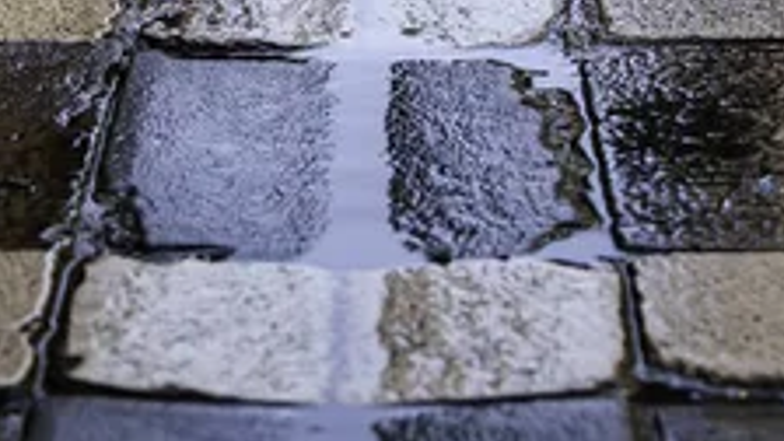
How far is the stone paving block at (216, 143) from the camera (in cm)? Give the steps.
Opposite edges: (106, 155), (332, 155)
Physical span ≈ 29.0 cm
Span in the image = 332 - 106 = 226 px
Focal length ≈ 2100 px
Depth = focal length · physical span / span in the image = 2100 · 29.0 / 226 = 269.5 cm
